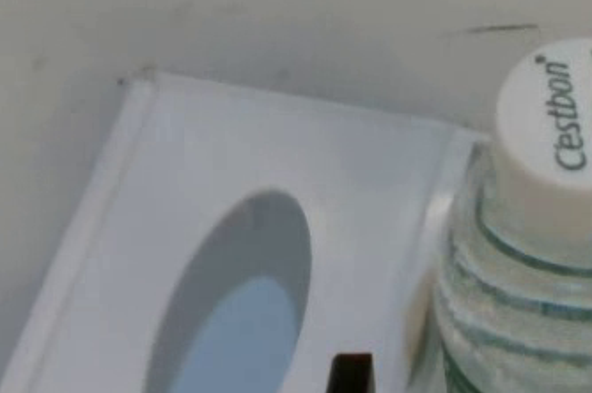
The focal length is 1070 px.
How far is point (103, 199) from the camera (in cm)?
31.7
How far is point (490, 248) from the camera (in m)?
0.212
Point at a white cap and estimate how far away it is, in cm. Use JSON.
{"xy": [585, 128], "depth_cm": 18.1}
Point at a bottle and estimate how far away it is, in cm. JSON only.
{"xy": [566, 282], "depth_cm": 20.7}
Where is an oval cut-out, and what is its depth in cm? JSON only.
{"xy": [236, 312], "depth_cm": 37.1}
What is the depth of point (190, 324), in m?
0.335
